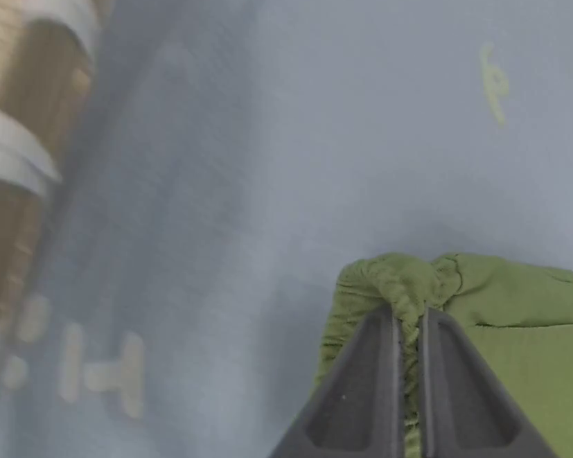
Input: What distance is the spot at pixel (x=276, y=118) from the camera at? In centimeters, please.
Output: 14.1
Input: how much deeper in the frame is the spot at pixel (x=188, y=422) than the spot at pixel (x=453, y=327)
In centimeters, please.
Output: 4.7
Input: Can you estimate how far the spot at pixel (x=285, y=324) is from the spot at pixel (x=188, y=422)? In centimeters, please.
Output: 4.9
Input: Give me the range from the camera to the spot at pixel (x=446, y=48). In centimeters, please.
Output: 16.2
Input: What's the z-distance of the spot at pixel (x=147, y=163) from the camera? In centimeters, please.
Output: 13.0
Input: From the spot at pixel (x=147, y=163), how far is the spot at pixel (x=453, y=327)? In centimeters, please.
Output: 11.1
